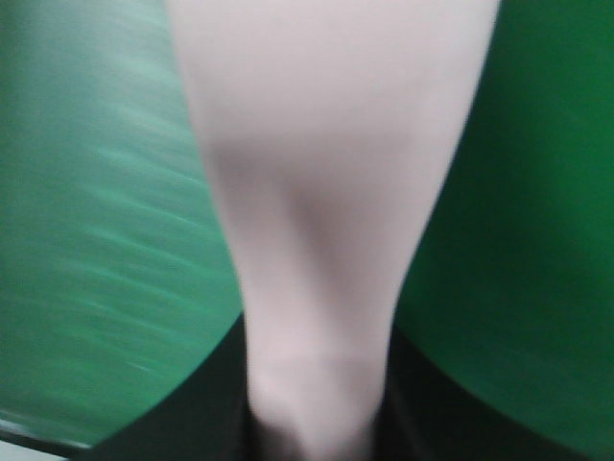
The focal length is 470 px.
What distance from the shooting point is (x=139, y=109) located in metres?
0.198

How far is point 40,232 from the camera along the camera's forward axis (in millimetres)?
228

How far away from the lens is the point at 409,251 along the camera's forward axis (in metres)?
0.082

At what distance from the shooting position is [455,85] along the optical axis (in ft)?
0.370

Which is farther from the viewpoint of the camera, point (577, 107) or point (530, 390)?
point (530, 390)

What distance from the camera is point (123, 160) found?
0.680 feet

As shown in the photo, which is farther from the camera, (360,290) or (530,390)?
(530,390)

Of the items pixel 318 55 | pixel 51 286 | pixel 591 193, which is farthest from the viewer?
pixel 51 286

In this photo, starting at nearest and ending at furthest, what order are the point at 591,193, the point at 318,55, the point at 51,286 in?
the point at 318,55 → the point at 591,193 → the point at 51,286

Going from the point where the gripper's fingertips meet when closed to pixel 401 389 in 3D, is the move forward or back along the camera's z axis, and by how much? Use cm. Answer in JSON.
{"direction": "back", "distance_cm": 3.0}

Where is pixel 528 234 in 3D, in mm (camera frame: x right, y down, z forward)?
(98, 9, 212)

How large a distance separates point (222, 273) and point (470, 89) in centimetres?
14.0

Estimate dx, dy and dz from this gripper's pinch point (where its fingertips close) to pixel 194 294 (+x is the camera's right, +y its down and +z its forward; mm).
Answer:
(-55, 9, 113)

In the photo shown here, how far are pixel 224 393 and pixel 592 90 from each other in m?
0.163

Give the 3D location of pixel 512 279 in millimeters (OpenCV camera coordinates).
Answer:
(95, 30, 221)

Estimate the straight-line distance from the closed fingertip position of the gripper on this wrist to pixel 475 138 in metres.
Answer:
0.105

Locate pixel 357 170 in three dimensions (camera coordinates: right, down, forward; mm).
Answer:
(8, -7, 75)

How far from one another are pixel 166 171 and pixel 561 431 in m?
0.238

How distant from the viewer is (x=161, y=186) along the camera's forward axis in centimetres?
21.9

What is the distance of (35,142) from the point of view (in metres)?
0.214

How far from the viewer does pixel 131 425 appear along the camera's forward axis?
0.240 feet

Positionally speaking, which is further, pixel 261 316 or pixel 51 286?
pixel 51 286

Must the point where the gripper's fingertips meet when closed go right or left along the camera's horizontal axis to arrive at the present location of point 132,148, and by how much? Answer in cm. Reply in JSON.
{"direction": "left", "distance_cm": 7.5}

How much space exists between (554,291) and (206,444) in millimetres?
200

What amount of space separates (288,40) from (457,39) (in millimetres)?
35

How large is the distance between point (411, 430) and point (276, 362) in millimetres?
27

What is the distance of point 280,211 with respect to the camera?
0.078 m
